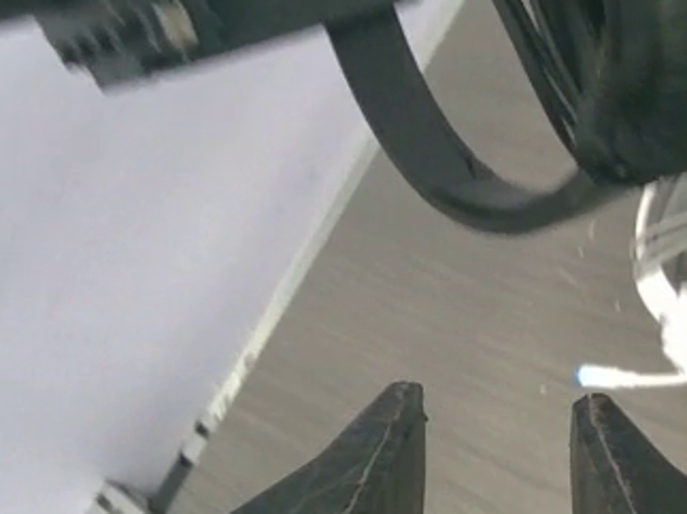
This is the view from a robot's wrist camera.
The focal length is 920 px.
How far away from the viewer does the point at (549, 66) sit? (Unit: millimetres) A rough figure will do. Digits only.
186

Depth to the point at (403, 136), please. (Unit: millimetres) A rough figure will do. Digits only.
284

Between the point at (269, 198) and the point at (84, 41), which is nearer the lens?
point at (84, 41)

